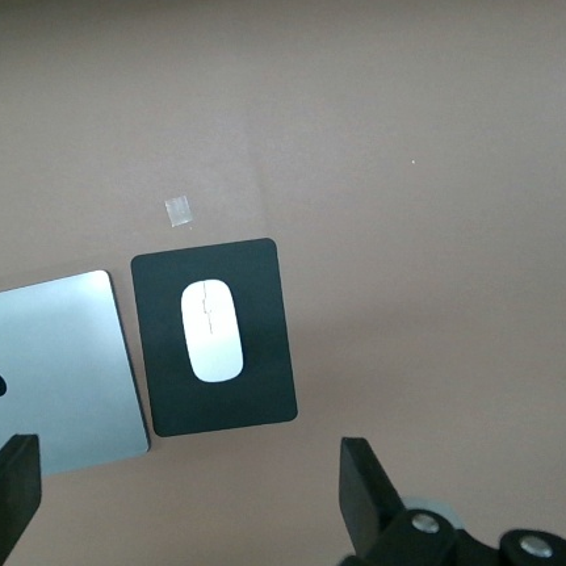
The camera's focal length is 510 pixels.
For this frame, decide whether the end effector is aligned with the mouse to within 50 mm.
a. No
b. Yes
b.
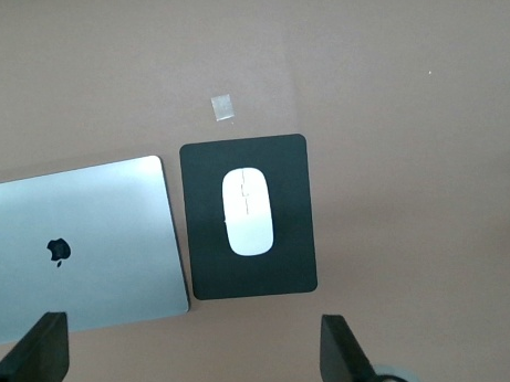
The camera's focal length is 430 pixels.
For this frame, decide whether the end effector is aligned with the white mouse to within 20 mm.
a. Yes
b. No
b.
